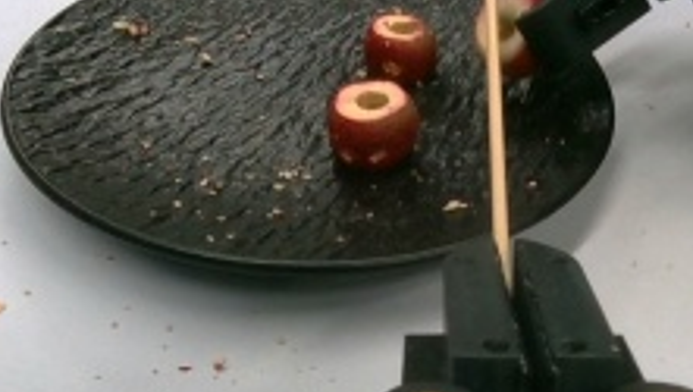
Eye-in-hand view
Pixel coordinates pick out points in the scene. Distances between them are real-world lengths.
How distant is point column 669, row 290 from point column 315, row 180? Reply in plain English. approx 0.12 m
How far does the camera sit from point column 688, row 330? Reply in plain English. Approximately 0.19 m.
Now determine: point column 51, row 10 or point column 669, row 290, which is farther from the camera? Reply in plain English. Point column 51, row 10 is further.
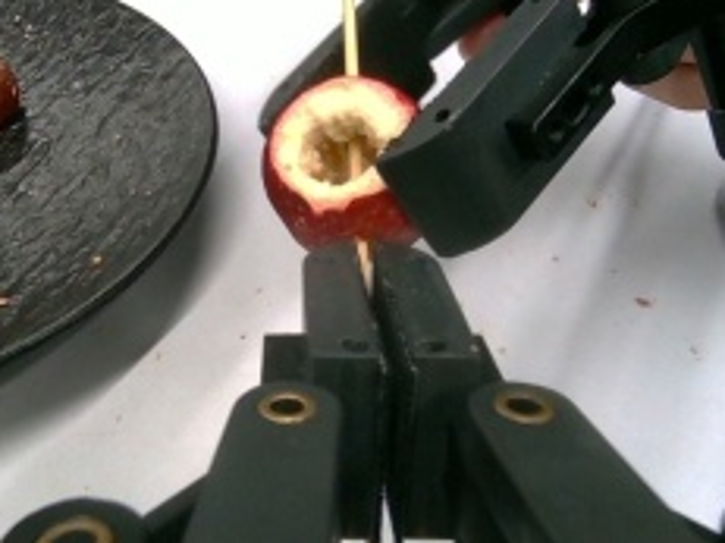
How distant is point column 318, row 164 from point column 54, row 312? Reply in plain English. approx 0.08 m
How far does the camera sit from point column 54, row 312? Reply in plain English. Approximately 0.15 m.
Now determine: point column 318, row 164 or point column 582, row 456, which is farther from the camera? Reply in plain English. Point column 318, row 164 is further.
